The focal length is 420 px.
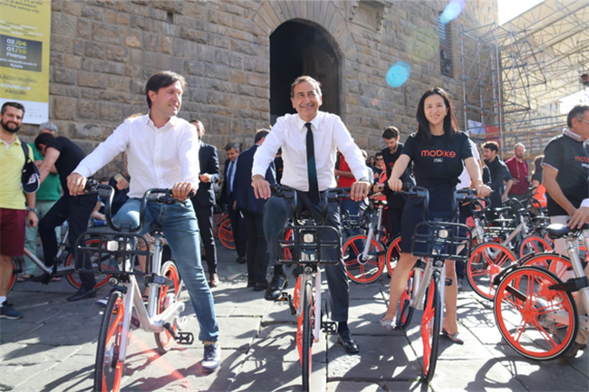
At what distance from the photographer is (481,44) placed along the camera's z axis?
50.2 feet

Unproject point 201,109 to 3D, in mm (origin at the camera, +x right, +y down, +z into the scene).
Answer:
(-1817, -1684, 8211)

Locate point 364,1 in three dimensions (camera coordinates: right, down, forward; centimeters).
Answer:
(181, -503, 1084)

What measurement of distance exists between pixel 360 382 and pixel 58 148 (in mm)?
4034

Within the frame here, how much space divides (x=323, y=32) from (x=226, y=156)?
4328 mm

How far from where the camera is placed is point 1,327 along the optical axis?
3604 millimetres

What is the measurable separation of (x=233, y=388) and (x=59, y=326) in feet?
6.56

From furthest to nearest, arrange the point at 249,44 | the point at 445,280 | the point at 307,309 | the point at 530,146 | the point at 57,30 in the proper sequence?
the point at 530,146 → the point at 249,44 → the point at 57,30 → the point at 445,280 → the point at 307,309

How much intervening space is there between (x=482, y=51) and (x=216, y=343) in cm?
1534

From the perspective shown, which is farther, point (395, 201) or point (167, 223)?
point (395, 201)

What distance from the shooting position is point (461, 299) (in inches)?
184

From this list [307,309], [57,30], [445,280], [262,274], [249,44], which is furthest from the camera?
[249,44]

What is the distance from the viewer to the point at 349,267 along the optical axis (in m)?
5.71

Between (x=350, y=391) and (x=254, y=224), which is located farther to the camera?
(x=254, y=224)

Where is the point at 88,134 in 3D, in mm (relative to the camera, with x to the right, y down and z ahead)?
(-3485, -1042, 7094)

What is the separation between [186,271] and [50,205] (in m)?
3.96

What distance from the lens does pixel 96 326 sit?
11.9 feet

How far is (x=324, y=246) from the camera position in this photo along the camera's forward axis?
2391 mm

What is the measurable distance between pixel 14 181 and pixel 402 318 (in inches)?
150

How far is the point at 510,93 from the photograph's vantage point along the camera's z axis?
55.9 ft

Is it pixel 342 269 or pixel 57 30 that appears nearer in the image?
pixel 342 269

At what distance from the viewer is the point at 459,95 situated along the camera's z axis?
1414 centimetres

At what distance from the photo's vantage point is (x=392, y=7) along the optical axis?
38.5ft
